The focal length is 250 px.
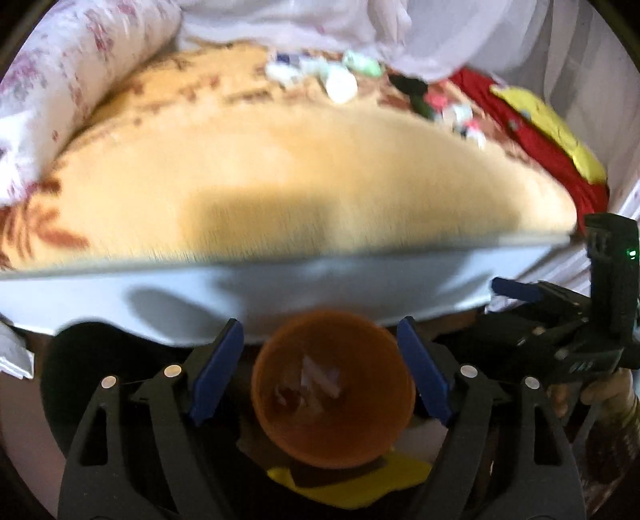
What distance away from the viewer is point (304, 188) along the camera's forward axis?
0.537ft

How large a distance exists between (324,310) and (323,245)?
232mm

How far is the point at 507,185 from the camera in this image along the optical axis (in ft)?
0.729

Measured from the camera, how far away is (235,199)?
15.4 centimetres

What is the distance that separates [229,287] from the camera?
286mm

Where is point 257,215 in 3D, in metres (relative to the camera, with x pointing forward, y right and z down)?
(0.159, -0.043, -0.030)

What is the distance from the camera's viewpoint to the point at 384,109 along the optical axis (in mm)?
323

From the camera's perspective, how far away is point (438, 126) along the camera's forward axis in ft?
1.102

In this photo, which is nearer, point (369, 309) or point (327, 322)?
point (327, 322)

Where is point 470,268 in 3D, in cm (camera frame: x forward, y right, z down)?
(37.9, 26.2, 1.5)

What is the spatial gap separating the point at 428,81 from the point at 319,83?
1.344 feet

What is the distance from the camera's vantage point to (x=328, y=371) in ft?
1.716

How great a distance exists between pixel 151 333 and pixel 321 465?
0.376m

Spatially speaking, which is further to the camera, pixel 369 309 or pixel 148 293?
pixel 369 309

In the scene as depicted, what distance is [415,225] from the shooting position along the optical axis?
0.634 feet

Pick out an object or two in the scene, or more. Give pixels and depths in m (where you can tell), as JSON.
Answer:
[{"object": "red-and-yellow cloth", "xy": [560, 144]}, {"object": "bed", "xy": [280, 168], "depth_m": 0.163}]

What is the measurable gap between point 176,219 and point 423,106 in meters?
0.411

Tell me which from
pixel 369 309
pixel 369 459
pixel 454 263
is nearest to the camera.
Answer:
pixel 369 459
